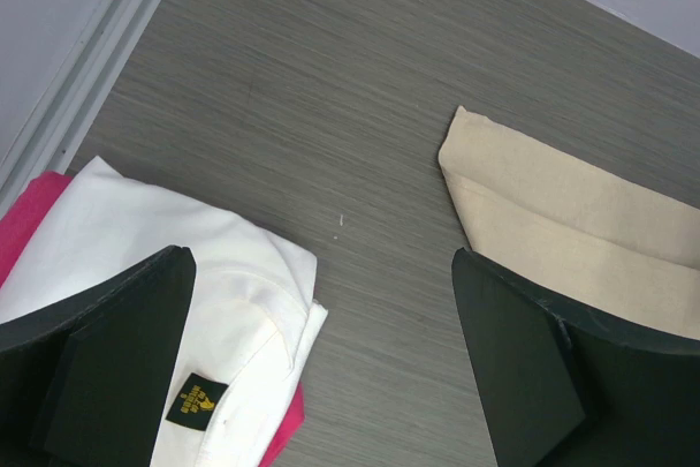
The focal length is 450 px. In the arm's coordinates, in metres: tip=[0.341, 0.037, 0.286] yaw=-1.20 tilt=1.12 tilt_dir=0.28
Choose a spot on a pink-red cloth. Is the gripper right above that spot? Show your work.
Pink-red cloth: pixel (2, 247)
Where the gripper would land: (273, 290)
Gap right in the picture ≈ -0.203 m
Gap up in the picture ≈ 0.032 m
Picture right, in the arm's axes = (cos(yaw), sin(yaw)) = (cos(-1.20), sin(-1.20)) = (0.362, -0.932)
Picture up, in the arm's axes = (-sin(yaw), cos(yaw)) = (0.932, 0.362)
Move = gap right · picture right + gap up · picture up = -0.203 · (0.362, -0.932) + 0.032 · (0.932, 0.362) = (-0.044, 0.201) m
Goal = tip + move = (0.341, 0.037) + (-0.044, 0.201) = (0.297, 0.238) m
Length of the move = √((-0.044)² + 0.201²) = 0.206 m
Lined up (within 0.02 m)? 0.206 ≥ 0.02, so no
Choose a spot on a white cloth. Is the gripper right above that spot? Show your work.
White cloth: pixel (253, 323)
Where the gripper would land: (273, 290)
Gap right in the picture ≈ -0.015 m
Gap up in the picture ≈ -0.024 m
Picture right, in the arm's axes = (cos(yaw), sin(yaw)) = (cos(-1.20), sin(-1.20)) = (0.362, -0.932)
Picture up, in the arm's axes = (-sin(yaw), cos(yaw)) = (0.932, 0.362)
Move = gap right · picture right + gap up · picture up = -0.015 · (0.362, -0.932) + (-0.024) · (0.932, 0.362) = (-0.028, 0.005) m
Goal = tip + move = (0.341, 0.037) + (-0.028, 0.005) = (0.313, 0.042) m
Length of the move = √((-0.028)² + 0.005²) = 0.028 m
Lined up (within 0.02 m)? 0.028 ≥ 0.02, so no
